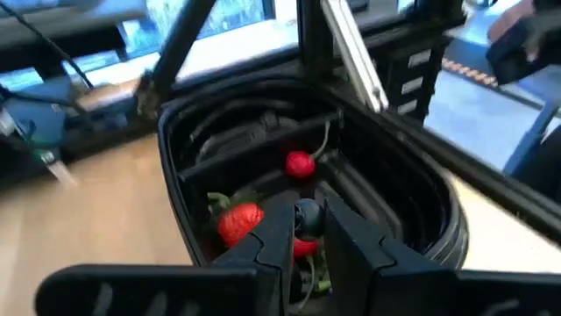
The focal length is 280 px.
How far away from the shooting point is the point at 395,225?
196 millimetres

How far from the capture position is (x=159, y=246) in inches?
8.18

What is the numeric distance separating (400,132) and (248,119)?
150 millimetres

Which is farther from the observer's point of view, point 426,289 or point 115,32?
point 115,32

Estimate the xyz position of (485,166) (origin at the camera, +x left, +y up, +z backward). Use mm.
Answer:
(-166, -5, -231)

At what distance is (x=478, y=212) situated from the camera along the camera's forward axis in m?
0.21

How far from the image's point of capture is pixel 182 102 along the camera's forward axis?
259mm

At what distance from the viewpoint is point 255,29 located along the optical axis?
276.9 centimetres

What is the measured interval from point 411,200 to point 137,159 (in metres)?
0.26

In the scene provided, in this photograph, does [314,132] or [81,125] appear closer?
[314,132]

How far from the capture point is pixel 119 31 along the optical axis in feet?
1.60

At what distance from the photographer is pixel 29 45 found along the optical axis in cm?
43.7

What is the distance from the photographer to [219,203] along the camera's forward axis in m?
0.21

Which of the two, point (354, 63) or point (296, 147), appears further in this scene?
point (354, 63)

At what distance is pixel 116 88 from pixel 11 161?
0.16 meters

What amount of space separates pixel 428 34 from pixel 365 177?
0.32 meters

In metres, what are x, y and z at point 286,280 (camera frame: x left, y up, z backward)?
(-0.001, -0.031, -0.074)

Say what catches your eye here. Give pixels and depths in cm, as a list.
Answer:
- small dark berry (308, 213): 10.9 cm
